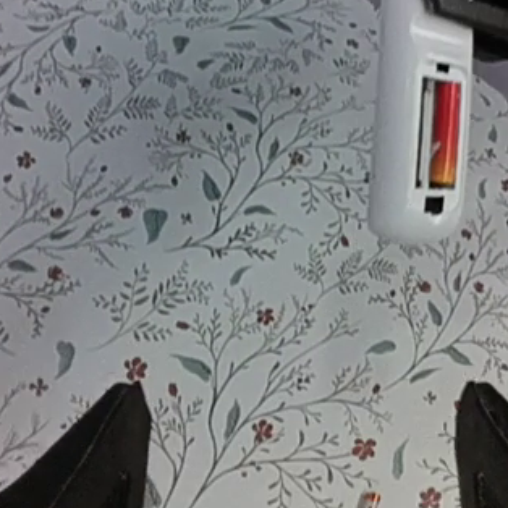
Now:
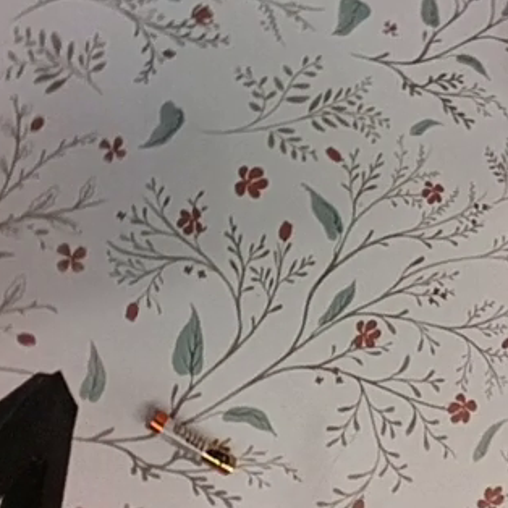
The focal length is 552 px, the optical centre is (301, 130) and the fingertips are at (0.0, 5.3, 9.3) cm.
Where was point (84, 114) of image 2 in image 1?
[10, 372]
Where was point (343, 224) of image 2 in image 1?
[210, 367]
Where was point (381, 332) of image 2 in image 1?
[272, 425]
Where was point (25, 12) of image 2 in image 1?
out of view
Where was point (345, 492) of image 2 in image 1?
out of view
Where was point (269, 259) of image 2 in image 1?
[170, 412]
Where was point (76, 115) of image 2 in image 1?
[6, 375]
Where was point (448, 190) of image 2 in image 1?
[276, 308]
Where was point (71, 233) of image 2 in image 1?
[37, 450]
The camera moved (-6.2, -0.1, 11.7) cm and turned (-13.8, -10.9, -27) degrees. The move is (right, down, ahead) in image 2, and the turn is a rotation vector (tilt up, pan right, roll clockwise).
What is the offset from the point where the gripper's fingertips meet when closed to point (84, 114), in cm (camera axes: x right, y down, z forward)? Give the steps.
Same point in image 1: (10, 372)
Lens distortion: too large to triangulate
Depth by eye ≈ 24.9 cm
Right of the camera ≈ -10.3 cm
Down from the camera ≈ -0.8 cm
From the fingertips = (right, down, depth) - fingertips = (-10.3, -0.8, 24.9) - (0.0, 5.3, 9.3) = (-10.3, -6.1, 15.6) cm
Between the fingers? no
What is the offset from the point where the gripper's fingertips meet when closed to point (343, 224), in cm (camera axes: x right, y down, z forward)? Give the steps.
Same point in image 1: (210, 367)
Lens distortion: too large to triangulate
Depth by eye ≈ 27.8 cm
Right of the camera = (x - centre x) * depth / focal length = (343 - 301) * 27.8 / 552 = 2.1 cm
Down from the camera = (y - centre y) * depth / focal length = (224 - 130) * 27.8 / 552 = 4.7 cm
From the fingertips = (right, down, depth) - fingertips = (2.1, 4.7, 27.8) - (0.0, 5.3, 9.3) = (2.1, -0.6, 18.5) cm
Between the fingers? no
